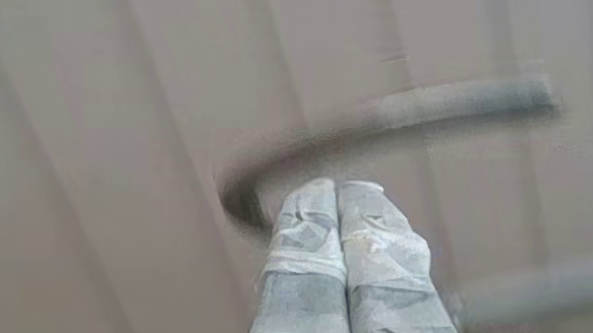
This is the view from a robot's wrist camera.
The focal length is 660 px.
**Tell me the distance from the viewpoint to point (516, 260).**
51.5 cm

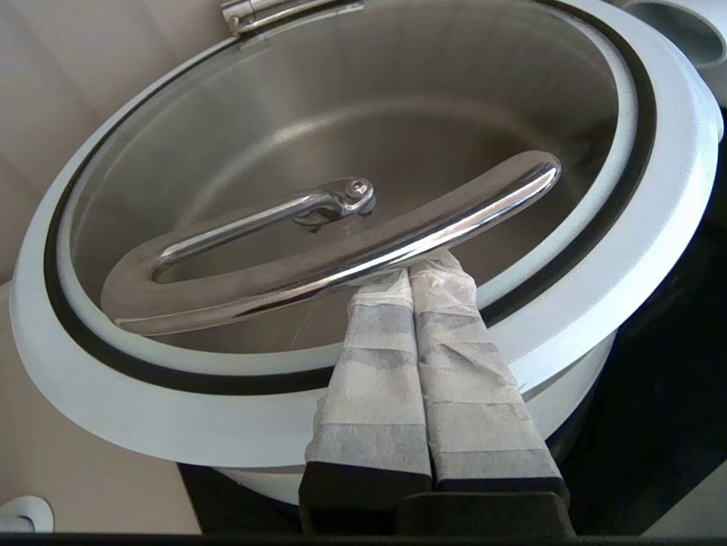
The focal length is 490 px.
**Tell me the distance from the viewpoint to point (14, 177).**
40.3 cm

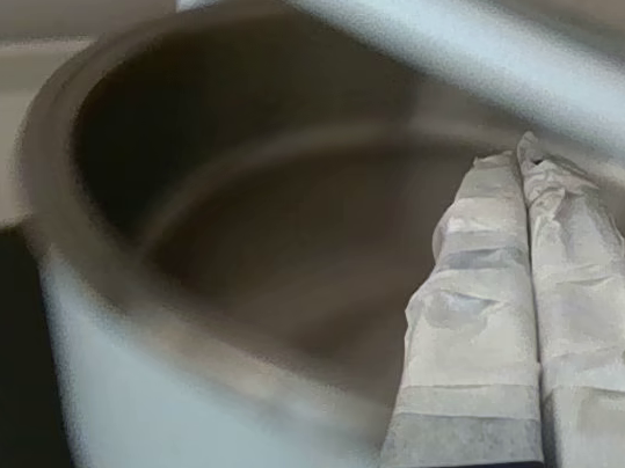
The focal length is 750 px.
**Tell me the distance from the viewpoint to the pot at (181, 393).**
17.0 cm

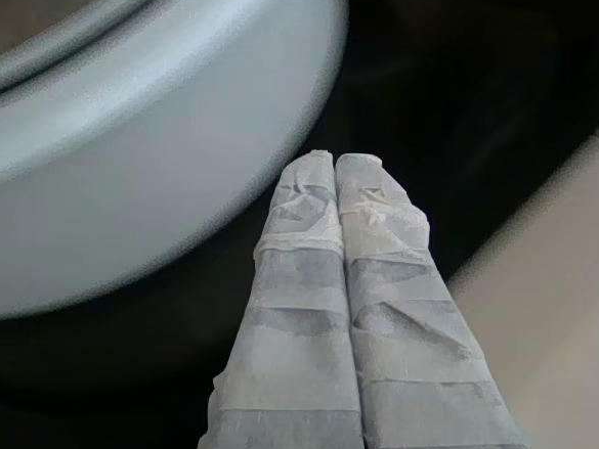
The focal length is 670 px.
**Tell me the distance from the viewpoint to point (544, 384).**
27.6 cm

